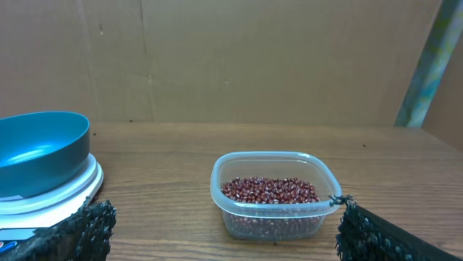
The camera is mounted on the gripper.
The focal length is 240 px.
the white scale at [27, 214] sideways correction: Left: 10 in
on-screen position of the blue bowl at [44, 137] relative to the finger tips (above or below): Above
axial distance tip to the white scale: 6 in
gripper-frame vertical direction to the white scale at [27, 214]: Down
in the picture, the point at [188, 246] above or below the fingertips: Below
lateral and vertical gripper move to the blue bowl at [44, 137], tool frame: Left: 12 in / down: 4 in
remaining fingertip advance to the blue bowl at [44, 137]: 11 in
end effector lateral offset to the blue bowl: Left: 12 in
